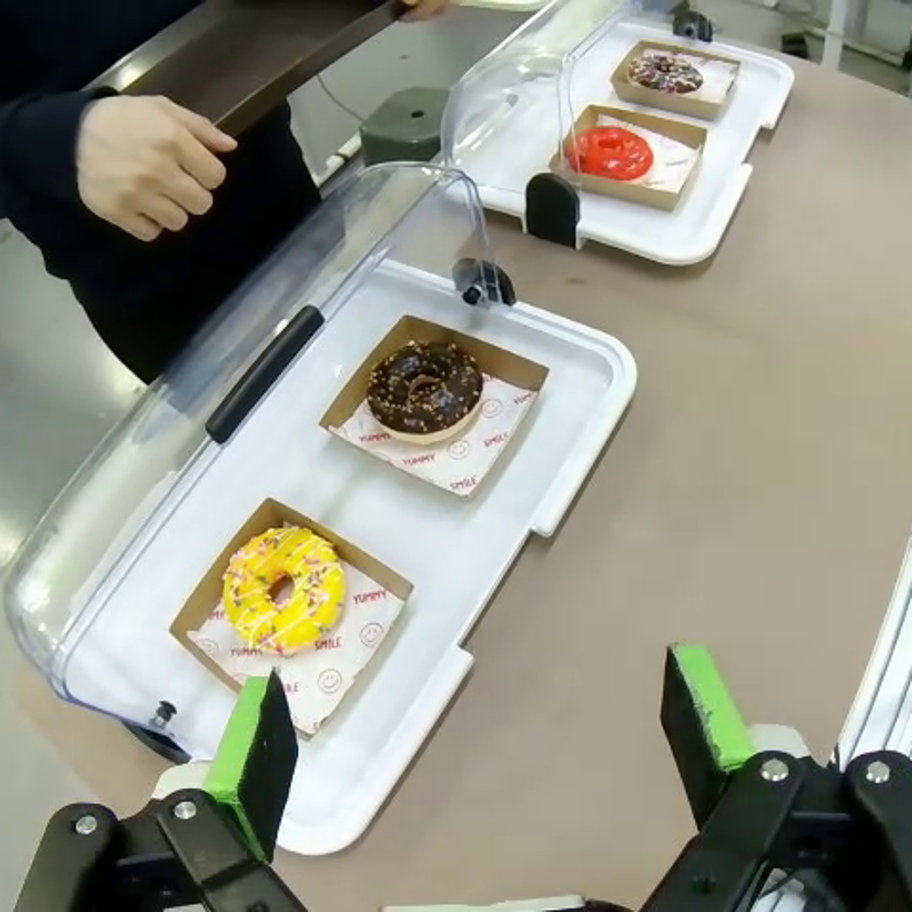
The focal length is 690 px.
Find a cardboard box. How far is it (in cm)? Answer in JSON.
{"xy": [690, 133], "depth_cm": 67.8}
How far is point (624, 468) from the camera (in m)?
0.521
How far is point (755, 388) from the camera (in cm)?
53.9
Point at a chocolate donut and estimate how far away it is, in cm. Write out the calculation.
Position in the image: (424, 390)
Edges: (367, 392), (479, 392)
Size in pixels = 479 - 367 = 112 px
True size ≈ 8.9 cm
Distance from the camera = focal length × true size / size in pixels = 690 × 8.9 / 112 = 54.8 cm
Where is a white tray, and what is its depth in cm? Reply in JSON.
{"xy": [453, 546], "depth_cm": 50.5}
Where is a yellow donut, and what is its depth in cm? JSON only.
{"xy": [297, 555], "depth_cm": 48.4}
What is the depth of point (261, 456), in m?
0.569
